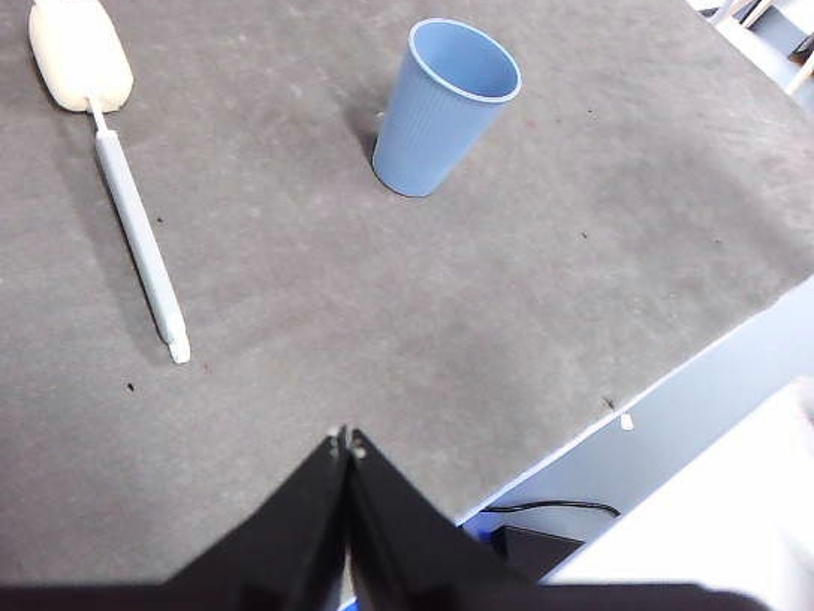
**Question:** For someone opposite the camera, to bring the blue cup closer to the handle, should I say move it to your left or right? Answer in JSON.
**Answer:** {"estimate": "right"}

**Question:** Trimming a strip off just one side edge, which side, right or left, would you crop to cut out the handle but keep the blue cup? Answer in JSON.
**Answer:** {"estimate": "left"}

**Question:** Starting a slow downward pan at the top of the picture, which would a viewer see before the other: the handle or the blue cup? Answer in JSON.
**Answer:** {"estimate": "the blue cup"}

